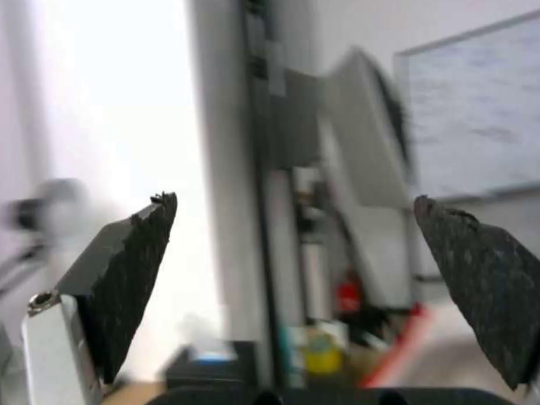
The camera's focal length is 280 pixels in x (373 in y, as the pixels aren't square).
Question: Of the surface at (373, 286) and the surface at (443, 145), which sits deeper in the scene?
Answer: the surface at (373, 286)

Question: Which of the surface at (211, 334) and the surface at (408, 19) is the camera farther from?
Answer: the surface at (408, 19)

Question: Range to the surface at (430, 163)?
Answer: about 2.31 metres

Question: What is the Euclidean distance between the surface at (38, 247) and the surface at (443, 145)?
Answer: about 2.58 metres

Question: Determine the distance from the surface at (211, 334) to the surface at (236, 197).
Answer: about 0.30 metres

